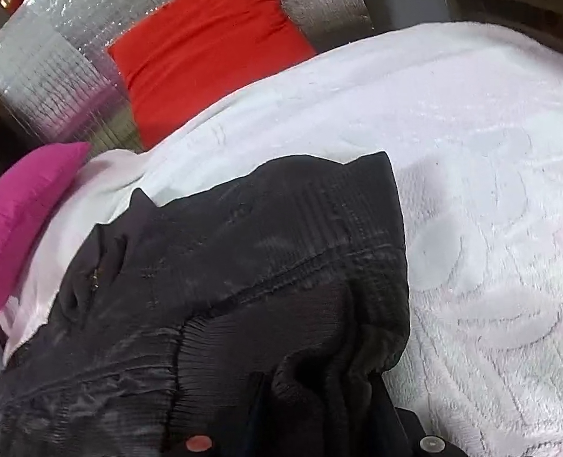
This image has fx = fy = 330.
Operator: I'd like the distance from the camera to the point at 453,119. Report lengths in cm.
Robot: 22.6 cm
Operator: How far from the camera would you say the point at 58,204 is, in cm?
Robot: 50.0 cm
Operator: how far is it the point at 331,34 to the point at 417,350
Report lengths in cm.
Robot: 81.3 cm
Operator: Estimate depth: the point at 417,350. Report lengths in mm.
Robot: 137 mm
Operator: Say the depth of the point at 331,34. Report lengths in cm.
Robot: 73.0 cm
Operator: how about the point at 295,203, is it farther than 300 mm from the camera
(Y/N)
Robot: N
